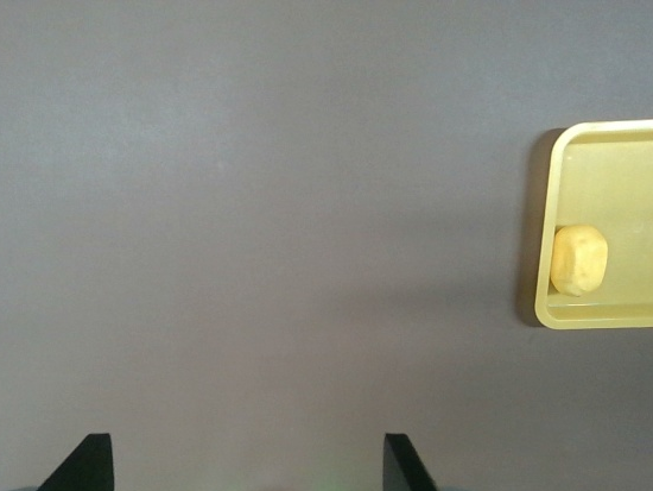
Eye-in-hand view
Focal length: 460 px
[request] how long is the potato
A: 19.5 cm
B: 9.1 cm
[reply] B
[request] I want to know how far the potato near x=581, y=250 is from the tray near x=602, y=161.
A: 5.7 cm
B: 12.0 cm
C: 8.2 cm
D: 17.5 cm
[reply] B
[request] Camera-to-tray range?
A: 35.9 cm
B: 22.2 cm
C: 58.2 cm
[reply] C
